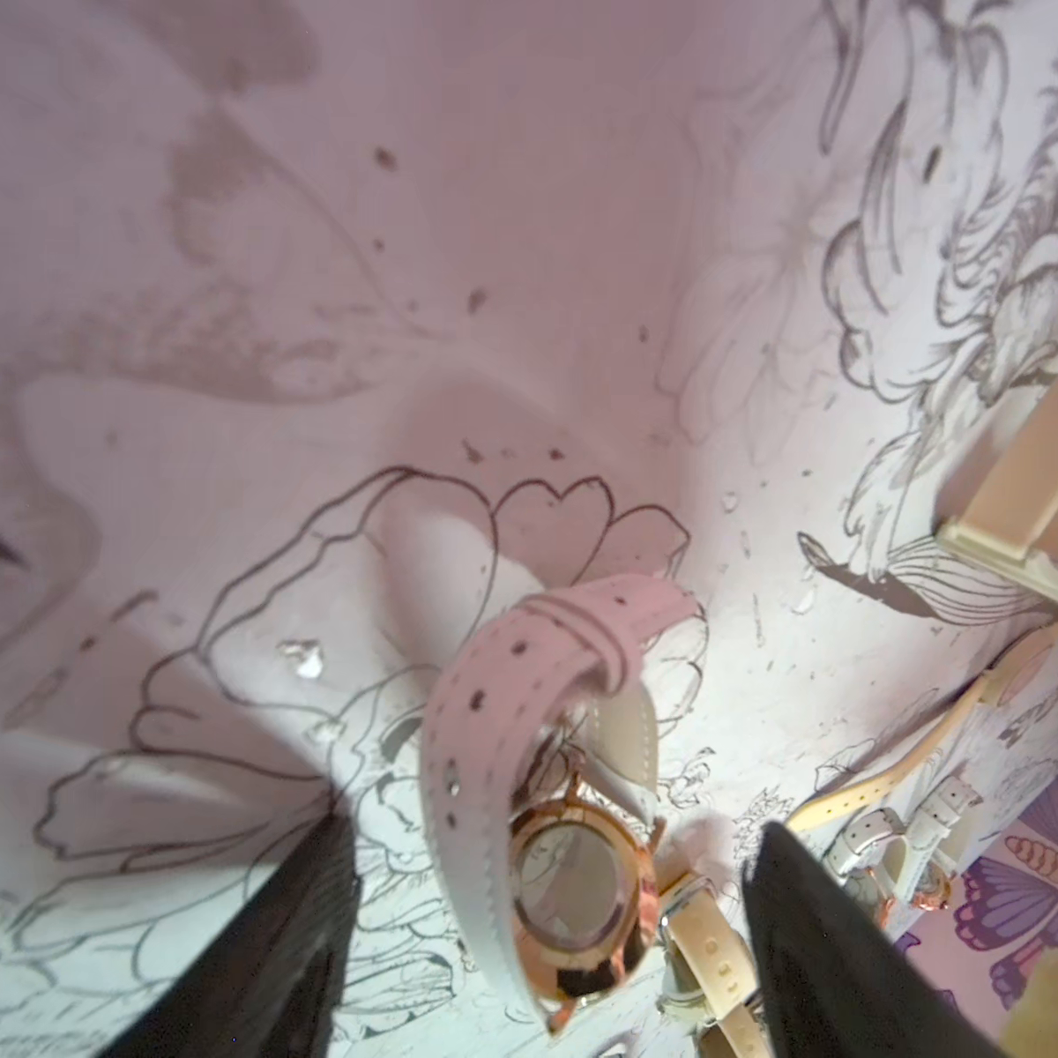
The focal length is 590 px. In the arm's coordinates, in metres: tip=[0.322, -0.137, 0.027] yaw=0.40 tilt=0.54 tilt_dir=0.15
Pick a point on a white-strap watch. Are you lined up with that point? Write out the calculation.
White-strap watch: pixel (580, 881)
Spot straight below the gripper: (504, 762)
Gap right in the picture ≈ 0.005 m
Gap up in the picture ≈ -0.015 m
Picture right, in the arm's axes = (cos(yaw), sin(yaw)) = (cos(0.40), sin(0.40)) = (0.921, 0.389)
Picture up, in the arm's axes = (-sin(yaw), cos(yaw)) = (-0.389, 0.921)
Move = gap right × picture right + gap up × picture up = 0.005 × (0.921, 0.389) + (-0.015) × (-0.389, 0.921) = (0.010, -0.012) m
Target = tip + move = (0.322, -0.137) + (0.010, -0.012) = (0.332, -0.149) m
Length of the move = √(0.010² + (-0.012)²) = 0.016 m
Lined up (within 0.02 m)? 0.016 < 0.02, so yes
